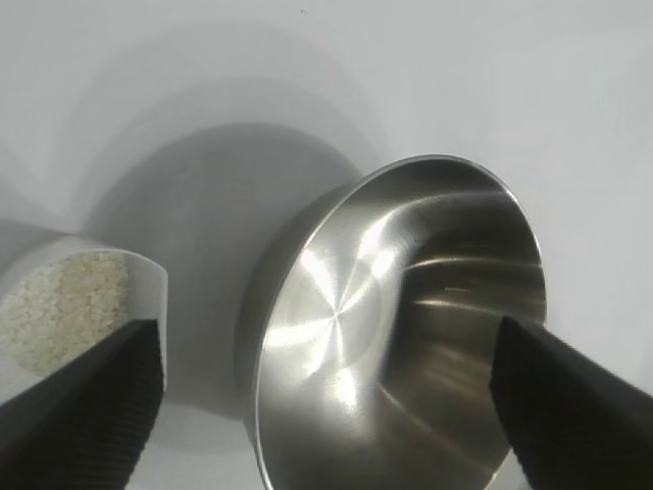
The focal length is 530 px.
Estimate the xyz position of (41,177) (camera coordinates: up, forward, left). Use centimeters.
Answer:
(2.7, 26.7, 14.6)

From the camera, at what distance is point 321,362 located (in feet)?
1.160

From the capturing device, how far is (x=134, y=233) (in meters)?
0.296

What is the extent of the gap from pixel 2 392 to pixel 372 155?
26.5 cm

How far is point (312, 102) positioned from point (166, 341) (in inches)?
7.05

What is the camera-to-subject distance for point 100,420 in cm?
9.3

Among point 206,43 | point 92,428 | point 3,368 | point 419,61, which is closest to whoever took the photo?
point 92,428

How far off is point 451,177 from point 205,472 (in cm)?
24.0

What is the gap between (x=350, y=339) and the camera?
36.3 cm

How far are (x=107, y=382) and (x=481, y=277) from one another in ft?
0.936

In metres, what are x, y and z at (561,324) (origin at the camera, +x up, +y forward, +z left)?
(-0.092, 0.525, -0.226)

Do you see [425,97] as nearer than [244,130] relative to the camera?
No

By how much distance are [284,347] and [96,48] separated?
20.4 centimetres

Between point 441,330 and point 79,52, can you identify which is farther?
point 441,330

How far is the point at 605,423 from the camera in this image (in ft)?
0.264

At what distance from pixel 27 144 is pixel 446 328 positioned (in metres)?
0.271

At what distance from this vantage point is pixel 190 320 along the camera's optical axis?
32.1cm

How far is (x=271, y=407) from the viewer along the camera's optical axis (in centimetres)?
31.6

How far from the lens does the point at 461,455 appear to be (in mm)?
318

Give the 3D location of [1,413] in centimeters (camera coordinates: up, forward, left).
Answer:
(-2.8, 8.1, 5.1)

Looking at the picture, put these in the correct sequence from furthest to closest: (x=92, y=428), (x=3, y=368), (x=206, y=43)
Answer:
(x=206, y=43)
(x=3, y=368)
(x=92, y=428)

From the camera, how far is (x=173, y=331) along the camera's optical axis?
0.315 metres

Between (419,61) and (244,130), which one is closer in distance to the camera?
(244,130)
